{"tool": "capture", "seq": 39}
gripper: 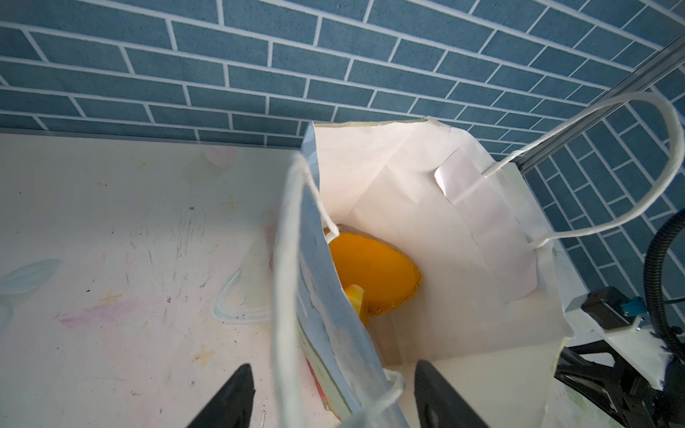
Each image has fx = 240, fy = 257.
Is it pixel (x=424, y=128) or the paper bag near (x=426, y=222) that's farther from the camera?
The paper bag near (x=426, y=222) is further away.
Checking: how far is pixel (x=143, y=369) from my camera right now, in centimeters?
29.4 centimeters.
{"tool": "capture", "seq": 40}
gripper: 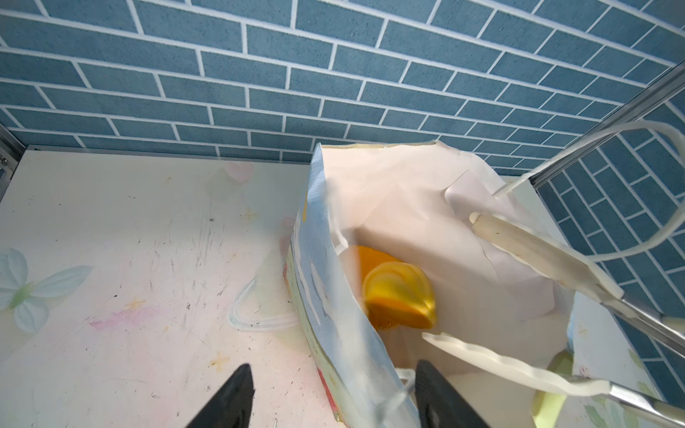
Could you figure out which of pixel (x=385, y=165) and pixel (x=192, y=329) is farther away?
I think pixel (x=192, y=329).
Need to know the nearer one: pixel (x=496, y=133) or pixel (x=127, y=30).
Pixel (x=127, y=30).
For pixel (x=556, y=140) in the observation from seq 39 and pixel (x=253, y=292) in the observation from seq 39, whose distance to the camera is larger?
Probably pixel (x=556, y=140) in the observation from seq 39.
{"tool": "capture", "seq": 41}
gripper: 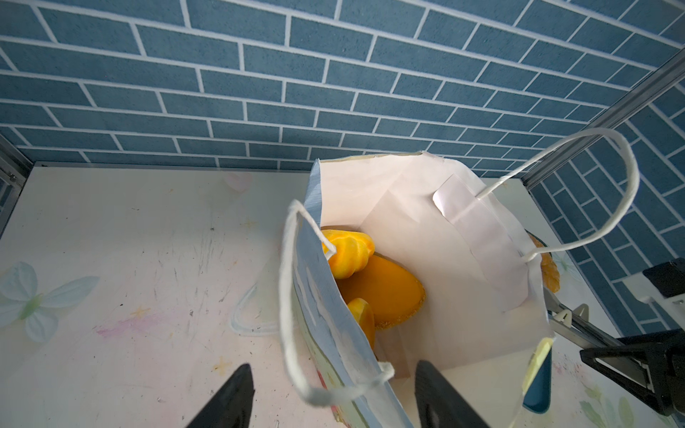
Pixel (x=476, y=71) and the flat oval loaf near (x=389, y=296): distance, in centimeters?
~40.6 centimeters
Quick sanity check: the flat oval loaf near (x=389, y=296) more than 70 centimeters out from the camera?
Nope
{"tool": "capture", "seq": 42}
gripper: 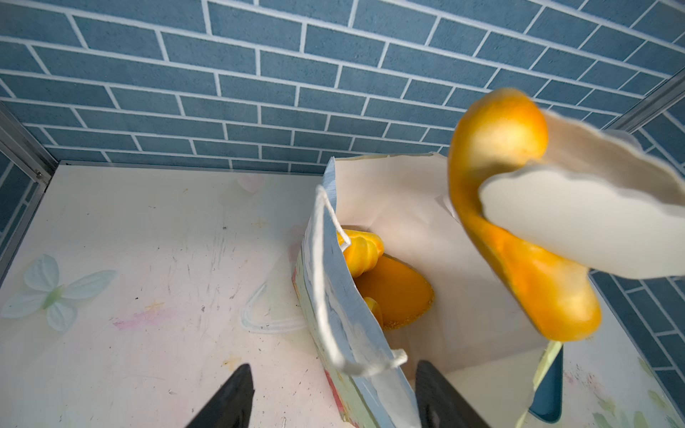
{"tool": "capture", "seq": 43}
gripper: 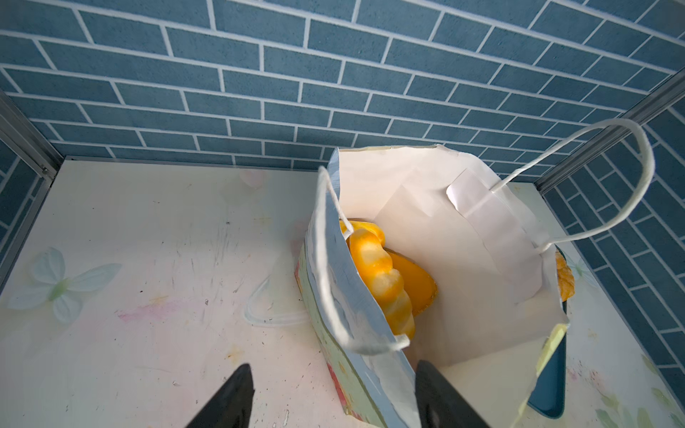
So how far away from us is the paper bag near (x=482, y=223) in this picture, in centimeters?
Depth: 22.7 centimeters.
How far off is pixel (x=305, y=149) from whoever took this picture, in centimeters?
Roughly 50.4 centimeters.
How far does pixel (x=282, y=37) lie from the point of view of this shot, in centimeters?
The depth is 33.2 centimeters.
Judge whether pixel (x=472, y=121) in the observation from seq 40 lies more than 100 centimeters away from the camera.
Nope
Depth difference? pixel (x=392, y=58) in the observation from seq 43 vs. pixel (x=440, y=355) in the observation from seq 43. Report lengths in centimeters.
Something like 10.2 centimeters.
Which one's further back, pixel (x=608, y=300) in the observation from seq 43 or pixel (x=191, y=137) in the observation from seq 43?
Pixel (x=608, y=300) in the observation from seq 43, it's more distant.
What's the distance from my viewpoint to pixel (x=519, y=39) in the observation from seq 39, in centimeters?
Somewhere near 39.6 centimeters.
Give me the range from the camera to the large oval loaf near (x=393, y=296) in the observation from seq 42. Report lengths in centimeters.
Looks like 29.3 centimeters.
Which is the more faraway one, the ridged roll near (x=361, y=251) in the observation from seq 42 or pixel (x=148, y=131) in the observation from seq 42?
The farther one is pixel (x=148, y=131) in the observation from seq 42.
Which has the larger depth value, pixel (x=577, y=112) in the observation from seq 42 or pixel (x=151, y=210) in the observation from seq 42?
It would be pixel (x=577, y=112) in the observation from seq 42.
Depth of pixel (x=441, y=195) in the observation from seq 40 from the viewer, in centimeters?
21.8 centimeters, roughly.
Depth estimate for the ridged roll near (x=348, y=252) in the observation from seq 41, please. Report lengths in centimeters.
Roughly 27.3 centimeters from the viewpoint.
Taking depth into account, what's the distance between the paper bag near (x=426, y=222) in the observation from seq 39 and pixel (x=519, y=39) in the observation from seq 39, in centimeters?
Around 38.7 centimeters, point to point.
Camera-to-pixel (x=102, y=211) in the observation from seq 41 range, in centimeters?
Maybe 40.2 centimeters.
